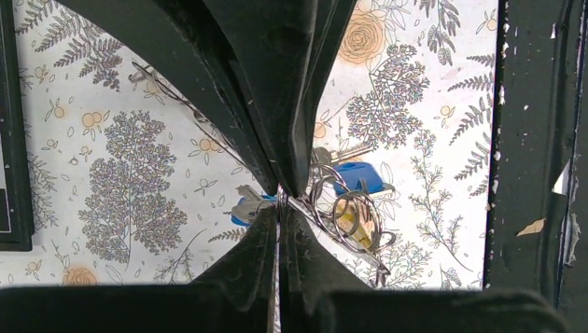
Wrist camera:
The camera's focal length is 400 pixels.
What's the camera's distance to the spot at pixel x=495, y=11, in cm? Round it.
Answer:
The spot at pixel x=495, y=11 lies at roughly 31 centimeters from the camera.
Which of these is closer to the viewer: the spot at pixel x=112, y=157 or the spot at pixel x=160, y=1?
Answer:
Looking at the spot at pixel x=112, y=157 and the spot at pixel x=160, y=1, the camera sits closer to the spot at pixel x=160, y=1.
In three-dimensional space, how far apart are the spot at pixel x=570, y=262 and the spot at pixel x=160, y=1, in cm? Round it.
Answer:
A straight line from the spot at pixel x=570, y=262 to the spot at pixel x=160, y=1 would be 39 centimeters long.
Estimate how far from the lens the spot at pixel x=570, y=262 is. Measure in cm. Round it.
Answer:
Relative to the camera, the spot at pixel x=570, y=262 sits at a depth of 34 centimeters.
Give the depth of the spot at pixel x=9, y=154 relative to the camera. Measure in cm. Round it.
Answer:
The estimated depth of the spot at pixel x=9, y=154 from the camera is 30 centimeters.
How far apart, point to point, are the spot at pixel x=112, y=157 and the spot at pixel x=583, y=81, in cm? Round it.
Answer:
The straight-line distance between the spot at pixel x=112, y=157 and the spot at pixel x=583, y=81 is 38 centimeters.
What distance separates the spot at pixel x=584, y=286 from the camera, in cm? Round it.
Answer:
Seen from the camera, the spot at pixel x=584, y=286 lies at a depth of 34 centimeters.
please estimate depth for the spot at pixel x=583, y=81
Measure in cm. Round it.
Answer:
The picture puts the spot at pixel x=583, y=81 at a depth of 31 centimeters.
